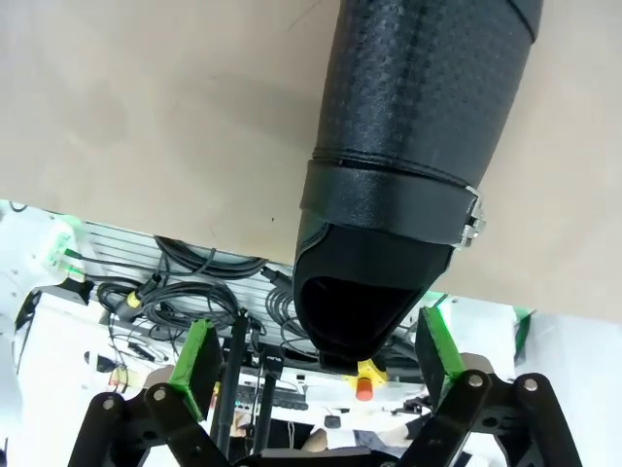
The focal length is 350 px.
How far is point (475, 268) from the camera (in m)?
0.270
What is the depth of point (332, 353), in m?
0.181
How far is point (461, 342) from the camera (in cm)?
49.5
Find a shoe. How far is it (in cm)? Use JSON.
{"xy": [413, 136], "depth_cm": 10.7}
